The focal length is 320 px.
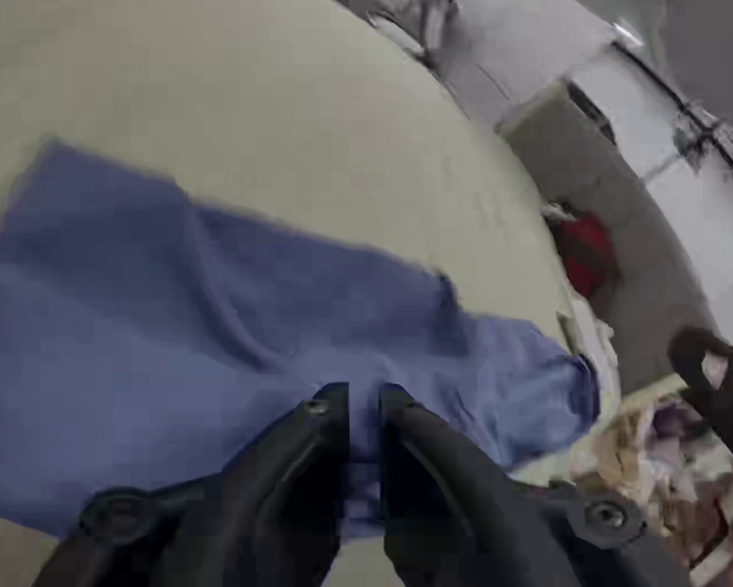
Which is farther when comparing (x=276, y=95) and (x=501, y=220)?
(x=501, y=220)

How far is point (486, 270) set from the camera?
0.350 m

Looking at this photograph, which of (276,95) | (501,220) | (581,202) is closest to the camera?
(276,95)

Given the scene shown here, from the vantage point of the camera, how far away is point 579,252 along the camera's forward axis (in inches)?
30.00

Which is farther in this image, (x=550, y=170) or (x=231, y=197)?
(x=550, y=170)

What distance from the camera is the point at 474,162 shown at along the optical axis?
1.839 feet

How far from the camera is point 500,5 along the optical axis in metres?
2.196

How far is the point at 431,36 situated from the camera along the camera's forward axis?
1930mm

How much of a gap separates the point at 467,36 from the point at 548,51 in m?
0.991

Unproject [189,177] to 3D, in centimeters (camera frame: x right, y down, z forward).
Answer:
(-9.7, -6.0, 15.1)

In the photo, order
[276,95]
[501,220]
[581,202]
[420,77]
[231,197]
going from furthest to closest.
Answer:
[581,202] → [420,77] → [501,220] → [276,95] → [231,197]

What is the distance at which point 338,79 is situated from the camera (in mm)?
341

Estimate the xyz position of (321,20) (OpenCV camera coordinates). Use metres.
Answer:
(-0.086, -0.499, 0.446)

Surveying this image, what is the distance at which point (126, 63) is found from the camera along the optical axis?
14.2cm

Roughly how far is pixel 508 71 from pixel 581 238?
2479 mm

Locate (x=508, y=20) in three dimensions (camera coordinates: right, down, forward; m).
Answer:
(1.419, -2.617, 2.166)

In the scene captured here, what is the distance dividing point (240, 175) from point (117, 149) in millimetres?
76

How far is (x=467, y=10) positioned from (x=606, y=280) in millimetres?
3539

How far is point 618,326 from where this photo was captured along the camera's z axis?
74.9cm

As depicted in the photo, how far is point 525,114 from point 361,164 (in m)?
1.242

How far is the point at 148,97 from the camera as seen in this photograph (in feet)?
0.486

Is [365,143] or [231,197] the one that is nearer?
[231,197]

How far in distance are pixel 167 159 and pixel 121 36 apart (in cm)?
14.6
